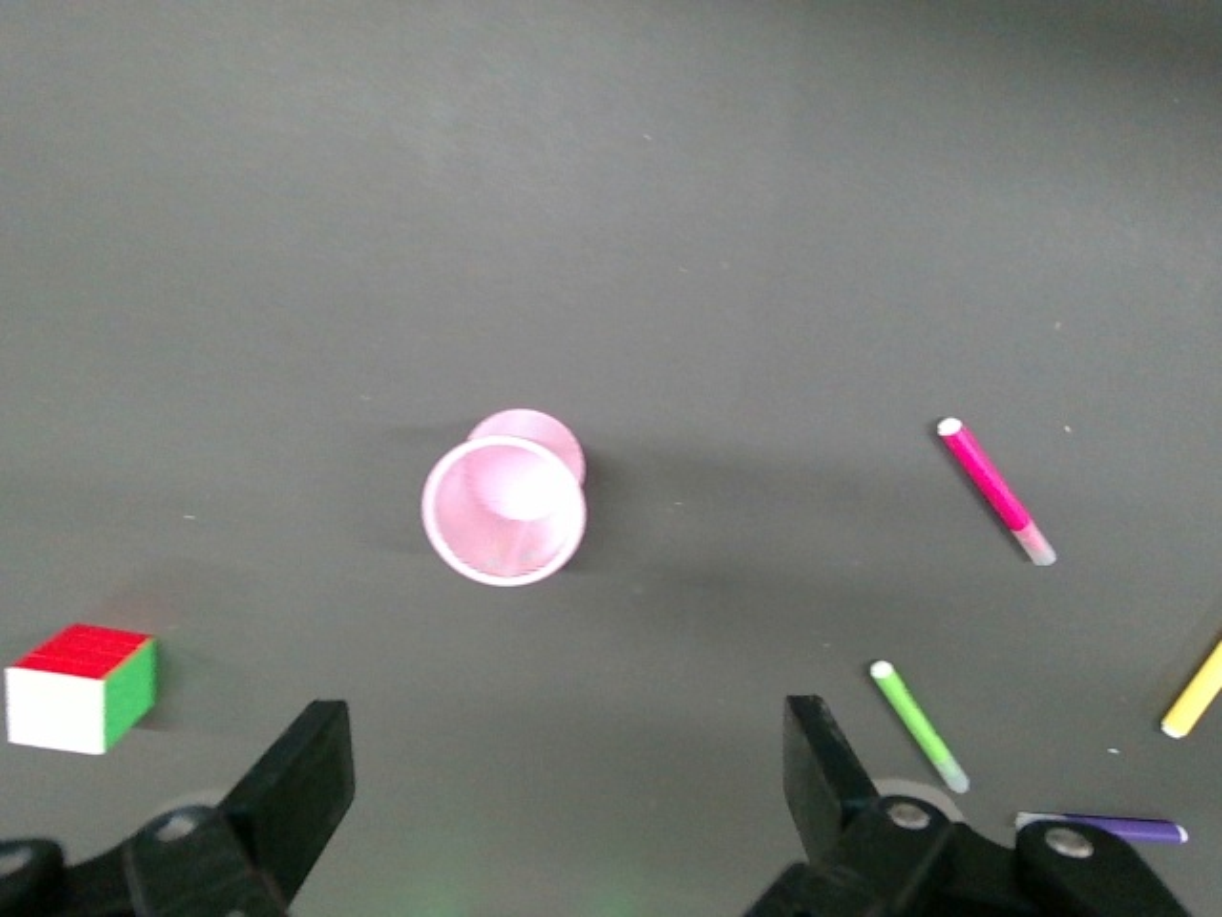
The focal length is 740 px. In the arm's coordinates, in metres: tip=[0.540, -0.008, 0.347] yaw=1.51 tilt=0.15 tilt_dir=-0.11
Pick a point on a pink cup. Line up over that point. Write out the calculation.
Pink cup: pixel (499, 507)
Where the gripper would land: (605, 436)
Error right in the image ≈ -0.073 m
Error up in the image ≈ -0.046 m
Image right, in the arm's axes = (cos(yaw), sin(yaw)) = (cos(1.51), sin(1.51)) = (0.061, 0.998)
Image up, in the arm's axes = (-sin(yaw), cos(yaw)) = (-0.998, 0.061)
Move = error right · image right + error up · image up = -0.073 · (0.061, 0.998) + (-0.046) · (-0.998, 0.061) = (0.041, -0.076) m
Target = tip + move = (0.540, -0.008) + (0.041, -0.076) = (0.581, -0.084) m
Distance to move = √(0.041² + (-0.076)²) = 0.086 m
Already lined up (within 0.02 m)? 0.086 ≥ 0.02, so no
